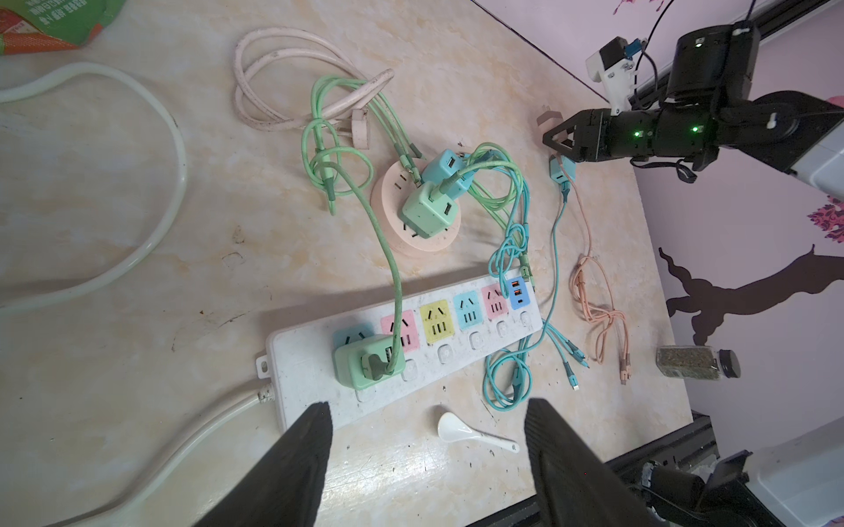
**Which one is closer to the lens, the white power strip at <488, 326> or the plug at <429, 211>, in this image?
Options: the white power strip | the plug**
the plug

**Width of the plug at <429, 211> please.
Options: 0.022 m | 0.011 m | 0.043 m | 0.085 m**
0.043 m

